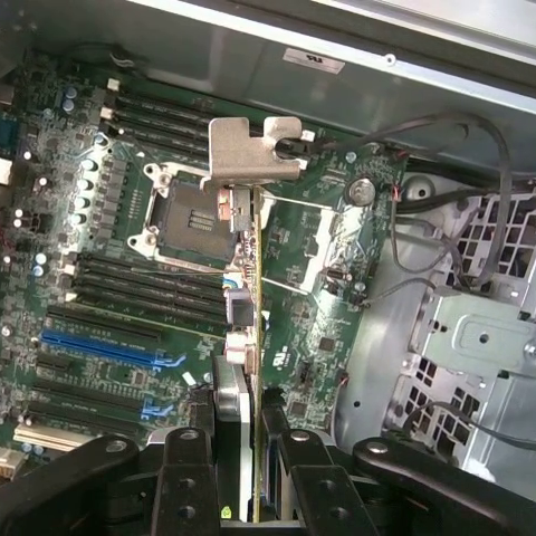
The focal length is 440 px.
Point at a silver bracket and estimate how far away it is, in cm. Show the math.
Location: (470, 334)
Opposite edges: (479, 375), (497, 301)
Span in the image = √((497 - 479)² + (375 - 301)²) = 76 px
Actual span ≈ 4.9 cm
Distance = focal length · actual span / span in the image = 440 · 4.9 / 76 = 28.4 cm
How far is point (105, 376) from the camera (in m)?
0.35
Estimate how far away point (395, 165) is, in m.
0.34
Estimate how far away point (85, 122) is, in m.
0.32
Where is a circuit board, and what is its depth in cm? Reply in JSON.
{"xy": [111, 324], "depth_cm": 34.3}
